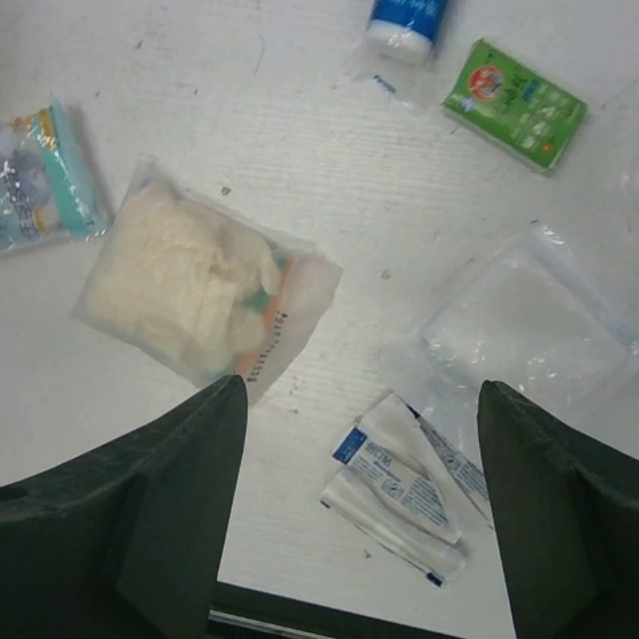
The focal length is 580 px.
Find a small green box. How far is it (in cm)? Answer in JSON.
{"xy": [526, 113], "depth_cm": 25.8}
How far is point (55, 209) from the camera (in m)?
0.297
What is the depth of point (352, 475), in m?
0.311
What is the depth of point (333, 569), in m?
0.326
